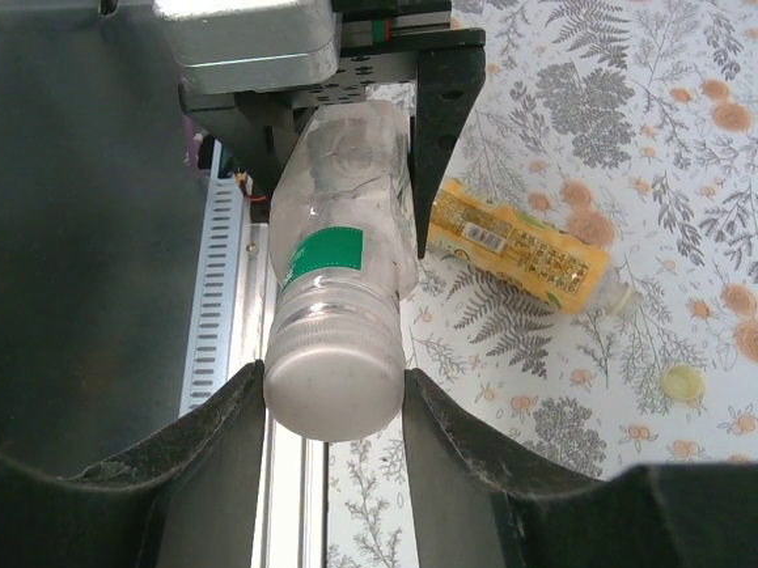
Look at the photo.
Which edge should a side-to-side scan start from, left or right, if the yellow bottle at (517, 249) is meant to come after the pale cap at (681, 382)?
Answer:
Right.
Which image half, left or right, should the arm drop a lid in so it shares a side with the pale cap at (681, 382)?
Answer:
Right.
